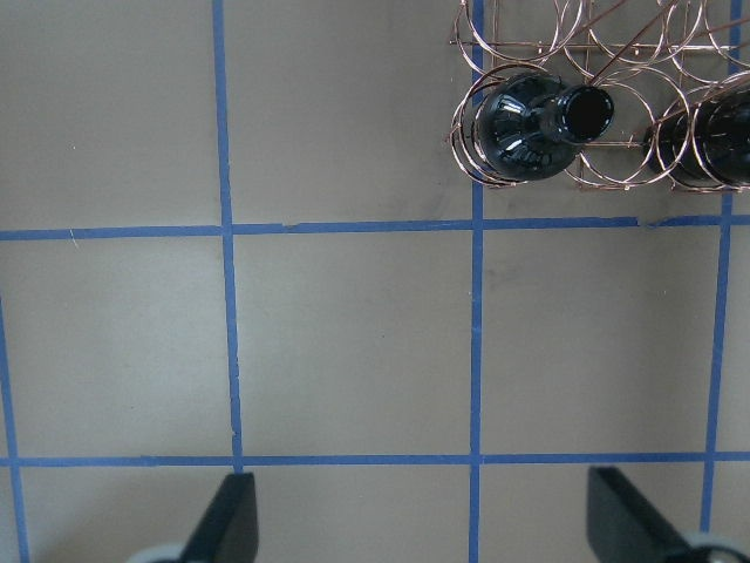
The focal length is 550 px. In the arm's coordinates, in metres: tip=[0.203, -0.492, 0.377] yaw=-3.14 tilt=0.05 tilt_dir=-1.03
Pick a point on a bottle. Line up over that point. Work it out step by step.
Bottle: at (530, 128)
Going straight down, the gripper lands at: (401, 313)
Gap right in the picture ≈ 0.080 m
Gap up in the picture ≈ 0.139 m
Picture right, in the arm's axes = (cos(yaw), sin(yaw)) = (cos(-3.14), sin(-3.14)) = (-1.000, -0.002)
Picture up, in the arm's axes = (-sin(yaw), cos(yaw)) = (0.002, -1.000)
Move = gap right * picture right + gap up * picture up = 0.080 * (-1.000, -0.002) + 0.139 * (0.002, -1.000) = (-0.080, -0.139) m
Target = tip + move = (0.203, -0.492) + (-0.080, -0.139) = (0.123, -0.631) m
Length of the move = sqrt((-0.080)^2 + (-0.139)^2) = 0.160 m
Lined up to begin with (within 0.02 m)? 0.160 >= 0.02, so no
